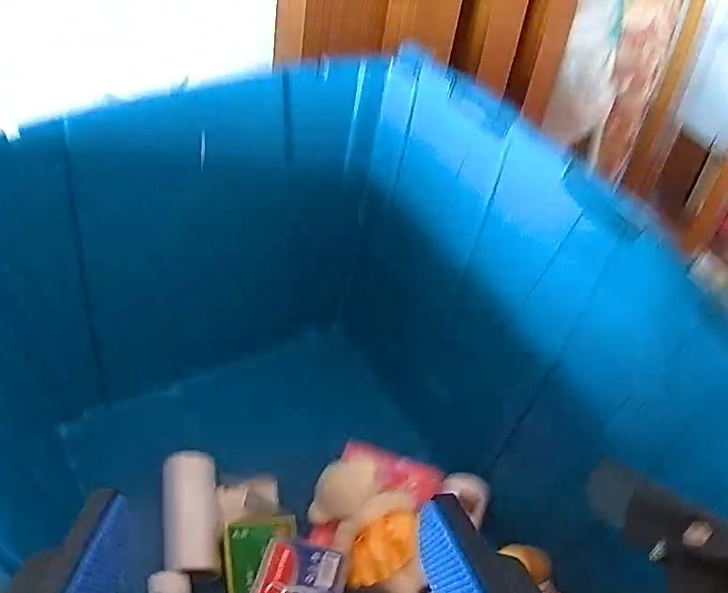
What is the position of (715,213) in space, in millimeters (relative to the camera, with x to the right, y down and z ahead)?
(800, -204, 1067)

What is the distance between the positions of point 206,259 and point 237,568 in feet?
0.806

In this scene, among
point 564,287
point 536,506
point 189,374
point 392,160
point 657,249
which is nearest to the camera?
point 657,249

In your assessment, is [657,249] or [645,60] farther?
[645,60]

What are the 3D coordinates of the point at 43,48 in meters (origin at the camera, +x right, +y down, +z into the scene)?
(-0.319, -0.273, 0.473)

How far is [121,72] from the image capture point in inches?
21.77

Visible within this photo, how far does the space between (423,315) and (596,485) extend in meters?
0.334

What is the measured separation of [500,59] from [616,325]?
0.533 m

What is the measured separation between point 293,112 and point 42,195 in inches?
7.71

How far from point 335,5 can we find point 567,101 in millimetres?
483

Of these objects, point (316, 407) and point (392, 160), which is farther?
point (316, 407)

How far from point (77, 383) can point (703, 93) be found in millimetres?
1318

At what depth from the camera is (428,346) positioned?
1.595ft

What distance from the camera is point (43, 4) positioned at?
0.442m

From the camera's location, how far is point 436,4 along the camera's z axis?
59.2cm

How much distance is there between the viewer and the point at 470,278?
42.7 centimetres

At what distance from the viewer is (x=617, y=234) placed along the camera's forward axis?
0.314 m

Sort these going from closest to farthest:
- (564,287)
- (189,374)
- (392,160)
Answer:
(564,287)
(392,160)
(189,374)

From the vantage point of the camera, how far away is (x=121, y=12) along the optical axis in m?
0.507

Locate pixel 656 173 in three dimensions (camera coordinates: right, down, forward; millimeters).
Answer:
(743, -320, 1245)

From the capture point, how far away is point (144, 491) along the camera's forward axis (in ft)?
1.411

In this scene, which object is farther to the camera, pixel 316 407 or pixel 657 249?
pixel 316 407

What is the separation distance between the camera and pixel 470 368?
45.0 centimetres
